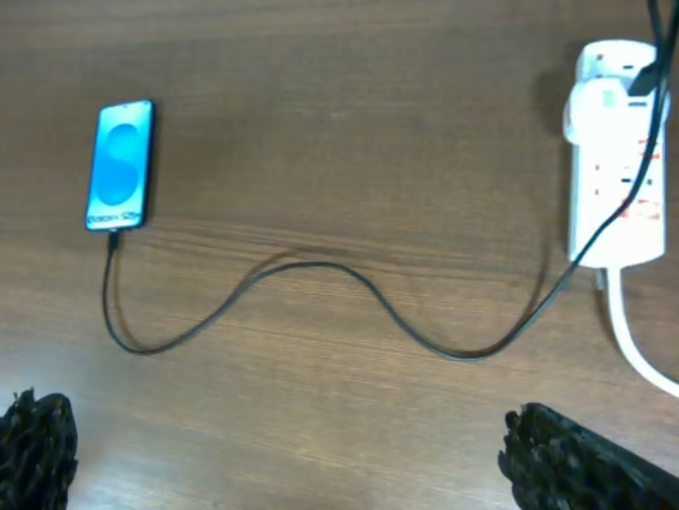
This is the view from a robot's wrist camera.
The distance between the camera and the white adapter at pixel <608, 105> comes out to 39.2 centimeters.
The distance between the camera and the point at <603, 303> comes out to 41.1 centimeters.
The image puts the point at <562, 248> at a depth of 42.7 centimeters.
The camera sees the point at <454, 384> at a depth of 41.1 centimeters.
In the depth comparison of the point at <102, 98> and the point at <623, 381>, the closer one is the point at <623, 381>.
From the lens, the point at <592, 182> is about 41.3 centimeters away.
